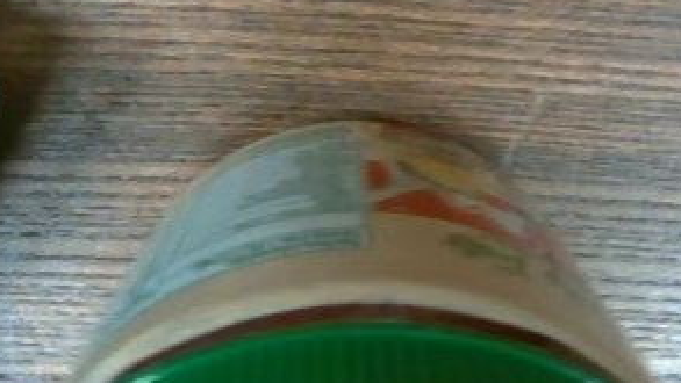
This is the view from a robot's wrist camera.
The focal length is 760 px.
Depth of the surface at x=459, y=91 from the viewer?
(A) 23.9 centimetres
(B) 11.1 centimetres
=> B
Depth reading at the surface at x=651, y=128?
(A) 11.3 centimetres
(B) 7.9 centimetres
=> A
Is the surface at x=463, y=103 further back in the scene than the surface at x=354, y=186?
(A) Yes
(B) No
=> A
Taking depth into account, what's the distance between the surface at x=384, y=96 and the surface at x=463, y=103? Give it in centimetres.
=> 1.2 centimetres
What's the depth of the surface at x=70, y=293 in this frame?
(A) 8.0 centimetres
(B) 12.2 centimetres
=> B
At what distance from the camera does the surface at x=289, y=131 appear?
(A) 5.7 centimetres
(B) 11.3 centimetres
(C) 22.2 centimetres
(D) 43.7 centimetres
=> B
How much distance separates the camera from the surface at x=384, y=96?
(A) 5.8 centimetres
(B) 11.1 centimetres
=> B
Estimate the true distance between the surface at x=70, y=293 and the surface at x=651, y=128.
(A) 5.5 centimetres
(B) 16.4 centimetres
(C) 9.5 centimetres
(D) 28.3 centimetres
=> C
